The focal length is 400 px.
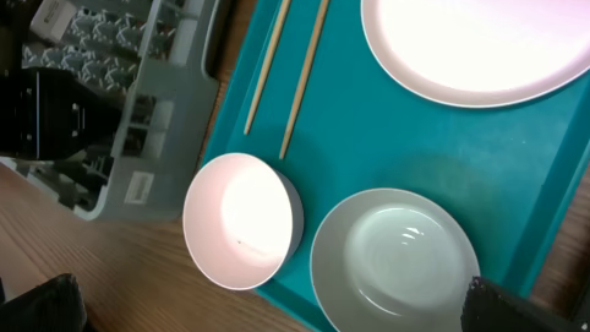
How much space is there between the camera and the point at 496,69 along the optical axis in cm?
30.7

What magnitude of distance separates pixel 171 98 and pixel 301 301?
23.0 centimetres

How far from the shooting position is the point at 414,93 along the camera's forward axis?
13.20 inches

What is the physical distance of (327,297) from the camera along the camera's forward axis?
1.043ft

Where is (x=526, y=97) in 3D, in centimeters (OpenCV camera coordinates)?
(16.2, -4.8, 28.6)

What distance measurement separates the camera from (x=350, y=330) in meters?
0.307

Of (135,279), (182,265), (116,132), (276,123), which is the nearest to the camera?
(116,132)

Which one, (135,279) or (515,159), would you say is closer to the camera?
(515,159)

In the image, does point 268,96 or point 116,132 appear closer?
point 116,132

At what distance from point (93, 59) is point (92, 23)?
0.171 ft

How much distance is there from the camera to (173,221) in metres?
0.449

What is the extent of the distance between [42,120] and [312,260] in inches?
8.78

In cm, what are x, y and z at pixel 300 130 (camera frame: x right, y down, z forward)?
(0.5, -3.4, 38.3)

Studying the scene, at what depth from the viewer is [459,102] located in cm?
30.8

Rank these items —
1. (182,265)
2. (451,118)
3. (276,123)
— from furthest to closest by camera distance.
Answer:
(182,265)
(276,123)
(451,118)

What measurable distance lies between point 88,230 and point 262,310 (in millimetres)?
282

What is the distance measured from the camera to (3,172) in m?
0.635

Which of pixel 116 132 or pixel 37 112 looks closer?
pixel 37 112

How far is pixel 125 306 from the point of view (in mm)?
476

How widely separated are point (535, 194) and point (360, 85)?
159 mm

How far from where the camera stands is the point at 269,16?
404 mm

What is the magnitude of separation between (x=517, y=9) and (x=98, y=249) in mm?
522

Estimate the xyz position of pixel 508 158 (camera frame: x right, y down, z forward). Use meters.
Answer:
(0.157, -0.006, 0.302)
